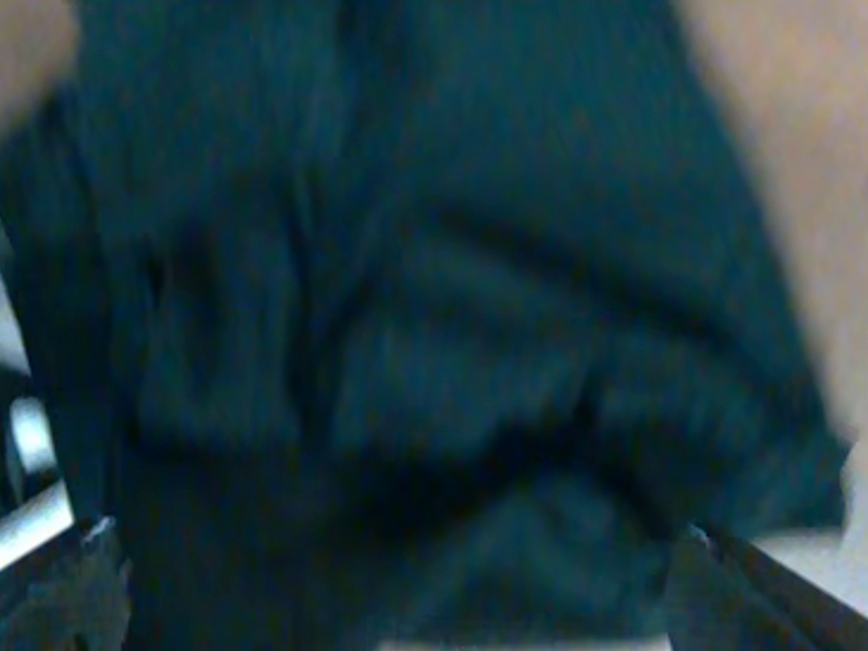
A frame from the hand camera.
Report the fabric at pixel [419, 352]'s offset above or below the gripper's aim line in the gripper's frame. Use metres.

0.084 meters down

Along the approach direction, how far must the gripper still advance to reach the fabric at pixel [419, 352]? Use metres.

0.195 meters

